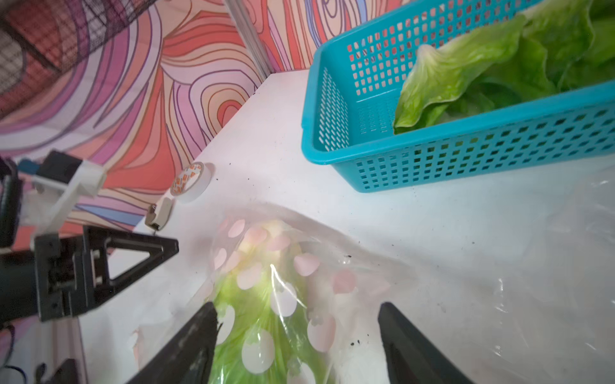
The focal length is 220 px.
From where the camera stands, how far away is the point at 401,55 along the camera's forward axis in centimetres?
34.8

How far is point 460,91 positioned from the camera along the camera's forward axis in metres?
0.183

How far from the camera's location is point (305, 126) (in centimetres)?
25.0

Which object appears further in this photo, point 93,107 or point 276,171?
point 93,107

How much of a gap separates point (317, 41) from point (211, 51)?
0.953 feet

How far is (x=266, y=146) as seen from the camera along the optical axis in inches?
17.98

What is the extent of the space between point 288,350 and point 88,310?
161 mm

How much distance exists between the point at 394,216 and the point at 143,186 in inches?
22.86

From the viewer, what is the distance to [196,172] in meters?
0.475

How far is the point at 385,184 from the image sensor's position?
0.268 meters

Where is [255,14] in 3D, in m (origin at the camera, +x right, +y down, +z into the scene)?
(-0.113, -0.456, 0.593)

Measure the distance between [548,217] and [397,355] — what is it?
0.224 m

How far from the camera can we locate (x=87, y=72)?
0.428m

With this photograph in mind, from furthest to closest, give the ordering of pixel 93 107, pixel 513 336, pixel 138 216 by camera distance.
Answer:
pixel 138 216
pixel 93 107
pixel 513 336

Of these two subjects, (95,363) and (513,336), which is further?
(95,363)

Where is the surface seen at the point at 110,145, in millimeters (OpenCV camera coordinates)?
(-416, -95, 480)

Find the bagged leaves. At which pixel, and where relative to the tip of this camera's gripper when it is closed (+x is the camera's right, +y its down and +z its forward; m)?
[259,318], offset (-0.031, 0.044, 0.077)

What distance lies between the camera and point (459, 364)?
0.551ft
